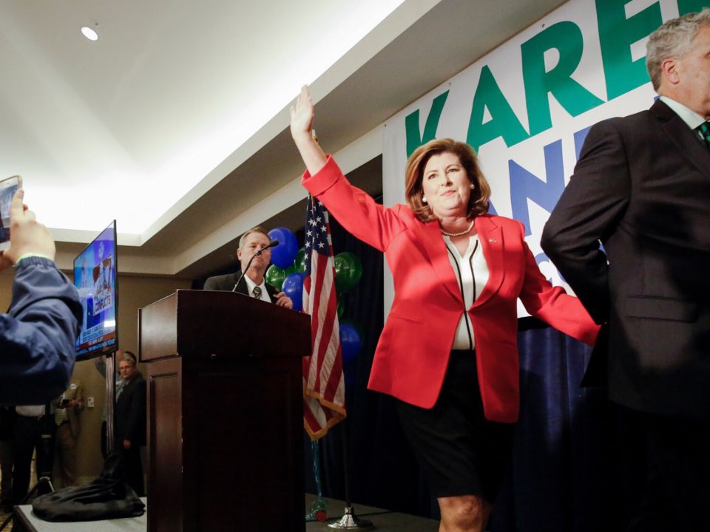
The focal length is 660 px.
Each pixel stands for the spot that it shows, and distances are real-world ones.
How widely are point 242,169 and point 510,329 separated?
4144 mm

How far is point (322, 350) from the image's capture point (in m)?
3.70

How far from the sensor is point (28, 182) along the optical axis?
7367 millimetres

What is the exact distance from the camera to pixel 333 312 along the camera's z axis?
3.78 metres

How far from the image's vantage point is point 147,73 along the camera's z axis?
213 inches

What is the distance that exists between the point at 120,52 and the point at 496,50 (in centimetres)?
316

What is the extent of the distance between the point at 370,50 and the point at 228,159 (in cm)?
223

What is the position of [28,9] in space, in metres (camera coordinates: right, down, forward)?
(-2.60, -2.04, 5.14)

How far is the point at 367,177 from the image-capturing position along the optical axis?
5376 millimetres

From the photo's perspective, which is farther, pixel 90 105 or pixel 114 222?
pixel 90 105

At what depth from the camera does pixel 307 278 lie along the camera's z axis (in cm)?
387

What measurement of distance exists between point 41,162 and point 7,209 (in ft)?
22.2

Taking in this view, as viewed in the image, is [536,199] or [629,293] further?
[536,199]

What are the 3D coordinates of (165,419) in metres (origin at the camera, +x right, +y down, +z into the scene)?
(-0.59, 0.48, 2.04)

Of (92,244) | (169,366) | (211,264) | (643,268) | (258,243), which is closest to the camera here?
(643,268)

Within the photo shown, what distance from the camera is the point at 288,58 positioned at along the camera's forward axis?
468 centimetres

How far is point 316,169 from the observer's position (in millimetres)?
1903

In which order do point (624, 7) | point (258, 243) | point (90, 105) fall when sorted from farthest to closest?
point (90, 105), point (258, 243), point (624, 7)

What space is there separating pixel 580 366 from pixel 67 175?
6.33 metres

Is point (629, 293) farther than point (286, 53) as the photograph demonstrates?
No

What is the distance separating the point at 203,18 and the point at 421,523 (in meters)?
3.55

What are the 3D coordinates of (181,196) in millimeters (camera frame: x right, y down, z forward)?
(-1927, -777, 7275)

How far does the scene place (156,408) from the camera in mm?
2148
